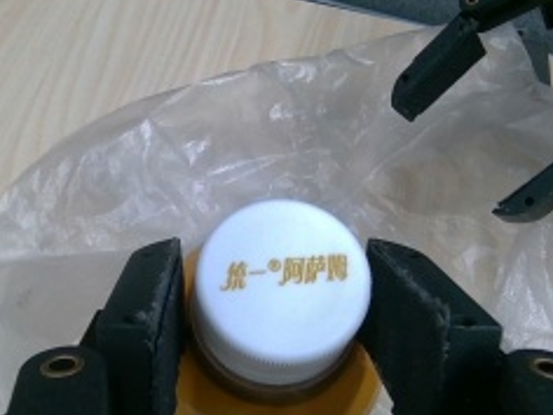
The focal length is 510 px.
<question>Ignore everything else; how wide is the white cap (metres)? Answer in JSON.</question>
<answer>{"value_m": 0.028}</answer>
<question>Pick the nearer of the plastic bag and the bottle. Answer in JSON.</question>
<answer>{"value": "bottle"}</answer>
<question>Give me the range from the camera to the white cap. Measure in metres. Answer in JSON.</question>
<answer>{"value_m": 0.083}</answer>
